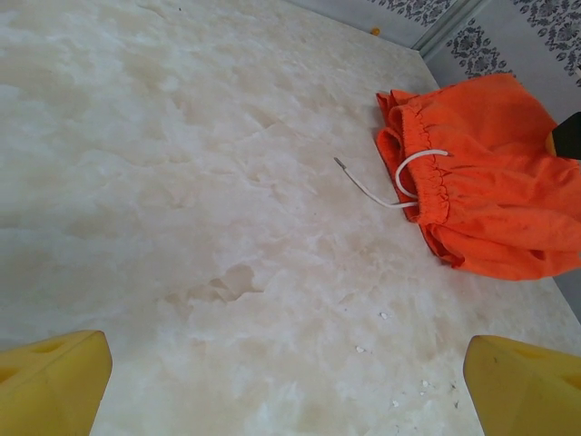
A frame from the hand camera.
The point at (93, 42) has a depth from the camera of 31.8 centimetres.
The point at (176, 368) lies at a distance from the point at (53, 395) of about 17.0 centimetres.
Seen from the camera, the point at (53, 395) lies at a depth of 7.4 centimetres.
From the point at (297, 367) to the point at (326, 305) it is 6.4 centimetres.
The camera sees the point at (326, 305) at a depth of 32.1 centimetres.
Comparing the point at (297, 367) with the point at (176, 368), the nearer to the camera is the point at (176, 368).
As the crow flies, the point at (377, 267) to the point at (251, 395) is 19.3 centimetres.
